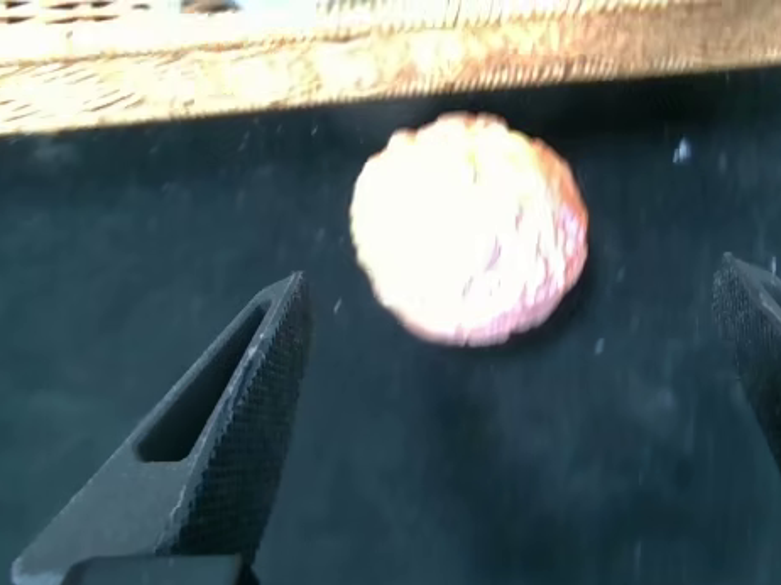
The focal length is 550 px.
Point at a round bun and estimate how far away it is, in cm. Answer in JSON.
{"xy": [469, 229], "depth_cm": 15.8}
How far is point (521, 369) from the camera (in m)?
0.211
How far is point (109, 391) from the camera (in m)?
0.212
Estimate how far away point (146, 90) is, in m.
0.183
